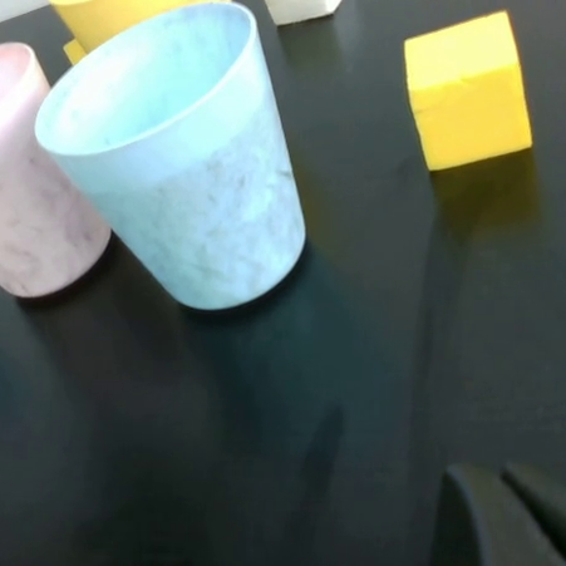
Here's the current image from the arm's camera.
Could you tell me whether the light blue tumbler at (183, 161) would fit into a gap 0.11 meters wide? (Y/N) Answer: Y
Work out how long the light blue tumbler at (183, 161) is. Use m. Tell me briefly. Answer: Looks like 0.095 meters.
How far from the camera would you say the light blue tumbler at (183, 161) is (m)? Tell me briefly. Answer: That's 0.204 meters.
